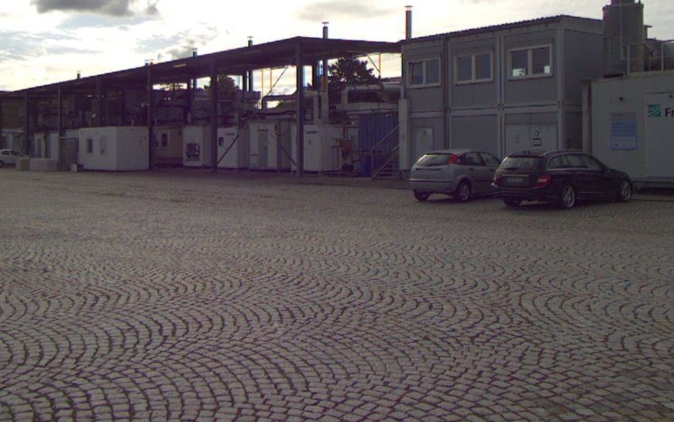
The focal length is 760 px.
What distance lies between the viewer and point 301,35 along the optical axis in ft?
127

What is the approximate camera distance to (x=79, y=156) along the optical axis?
5224 centimetres

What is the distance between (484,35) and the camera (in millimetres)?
29610

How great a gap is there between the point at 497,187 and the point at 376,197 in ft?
11.9

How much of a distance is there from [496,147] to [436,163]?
7.79 m

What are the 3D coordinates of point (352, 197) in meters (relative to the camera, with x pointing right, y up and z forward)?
(0.40, 0.42, 22.96)

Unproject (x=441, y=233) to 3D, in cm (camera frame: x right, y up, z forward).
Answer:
(158, -31, 1220)

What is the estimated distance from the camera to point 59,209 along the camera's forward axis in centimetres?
1639

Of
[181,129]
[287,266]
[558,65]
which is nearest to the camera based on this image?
[287,266]

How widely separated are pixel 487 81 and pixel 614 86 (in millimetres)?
4893

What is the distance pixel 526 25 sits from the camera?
92.6 feet

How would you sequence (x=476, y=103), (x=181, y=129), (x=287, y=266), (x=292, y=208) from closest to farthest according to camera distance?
(x=287, y=266) → (x=292, y=208) → (x=476, y=103) → (x=181, y=129)

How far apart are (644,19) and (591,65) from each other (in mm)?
4250

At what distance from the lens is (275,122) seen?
43.3m

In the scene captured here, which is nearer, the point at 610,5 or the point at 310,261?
the point at 310,261

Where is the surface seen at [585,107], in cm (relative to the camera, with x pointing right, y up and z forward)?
(830, 341, 2700)

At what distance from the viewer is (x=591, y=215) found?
17.4m

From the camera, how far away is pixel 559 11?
90.4 feet

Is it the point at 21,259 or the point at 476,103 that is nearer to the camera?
the point at 21,259

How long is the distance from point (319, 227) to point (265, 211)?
13.5 ft

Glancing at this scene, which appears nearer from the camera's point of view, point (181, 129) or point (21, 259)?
point (21, 259)

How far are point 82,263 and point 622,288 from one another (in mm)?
5652

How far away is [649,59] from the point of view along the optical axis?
91.2 feet
